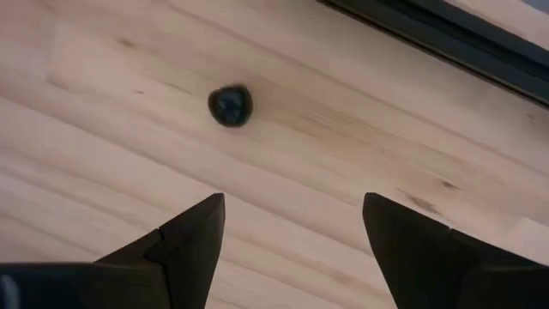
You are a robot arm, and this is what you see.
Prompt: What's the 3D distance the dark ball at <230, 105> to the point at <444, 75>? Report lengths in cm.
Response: 13.3 centimeters

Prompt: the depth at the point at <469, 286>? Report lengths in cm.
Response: 5.8 centimeters

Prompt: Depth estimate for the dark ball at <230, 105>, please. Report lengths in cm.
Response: 16.6 centimeters

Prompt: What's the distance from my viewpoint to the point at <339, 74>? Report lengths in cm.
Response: 17.5 centimeters

